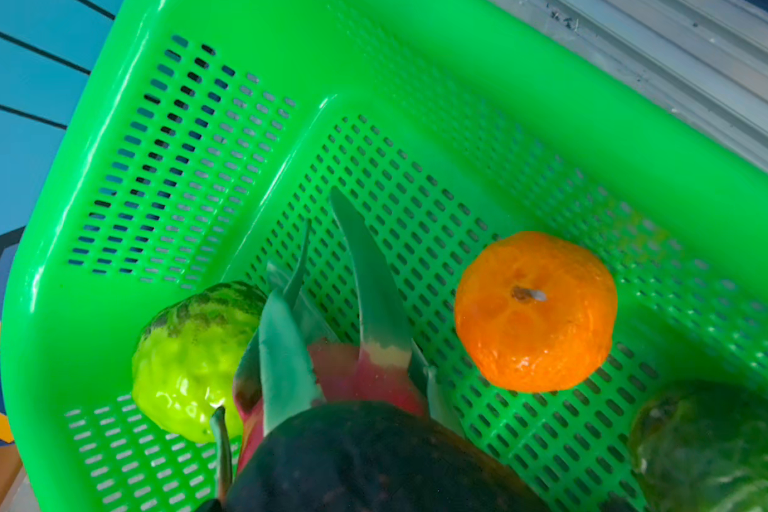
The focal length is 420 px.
In a 1x2 grid whose cells are indexed by increasing x, which cell contains the orange @ <536, 301>, column 0 or column 1?
Answer: Column 1
Is less or more of the orange @ <536, 301> found on the photo's right half than on its left half?
Answer: More
